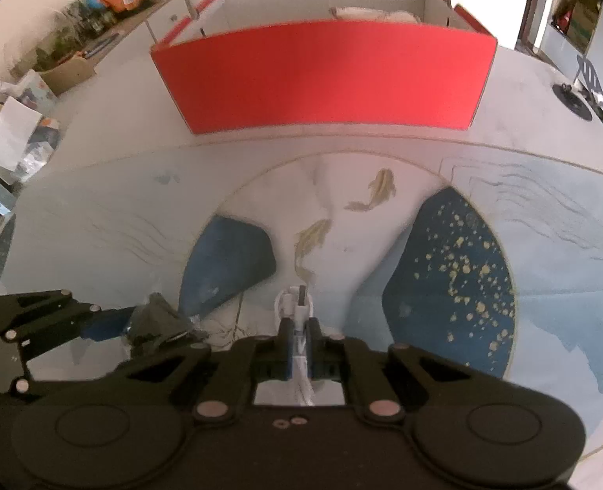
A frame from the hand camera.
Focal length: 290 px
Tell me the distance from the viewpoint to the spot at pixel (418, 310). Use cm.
Roughly 17.7 cm.
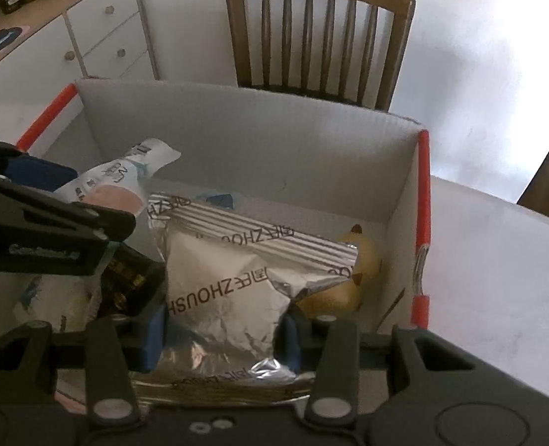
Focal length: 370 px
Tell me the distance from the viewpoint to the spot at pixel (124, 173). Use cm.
Roughly 22.7 cm.
